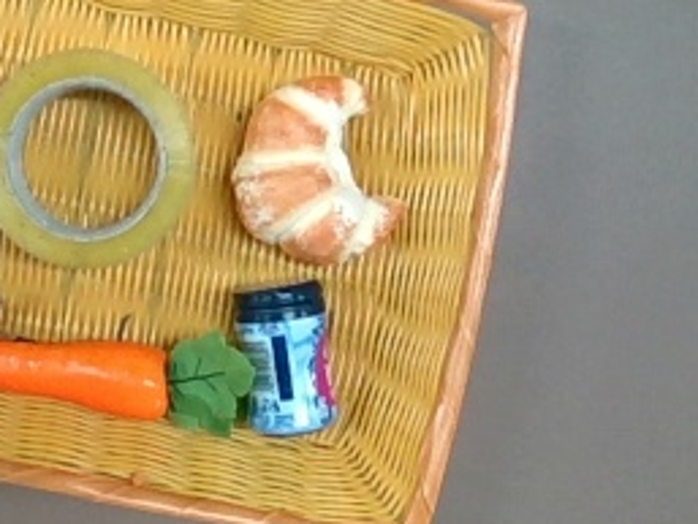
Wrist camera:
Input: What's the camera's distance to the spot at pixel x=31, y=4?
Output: It's 55.1 centimetres away.
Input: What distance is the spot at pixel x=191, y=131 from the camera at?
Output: Somewhere near 53.3 centimetres.
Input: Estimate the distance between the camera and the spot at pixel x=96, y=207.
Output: Roughly 56.9 centimetres.
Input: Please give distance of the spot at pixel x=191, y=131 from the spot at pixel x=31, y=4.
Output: That's roughly 11.8 centimetres.
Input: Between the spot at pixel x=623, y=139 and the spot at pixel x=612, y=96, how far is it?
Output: Roughly 2.5 centimetres in a straight line.
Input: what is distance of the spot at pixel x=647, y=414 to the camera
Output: Around 63.7 centimetres.
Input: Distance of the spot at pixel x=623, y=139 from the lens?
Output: It's 62.0 centimetres away.
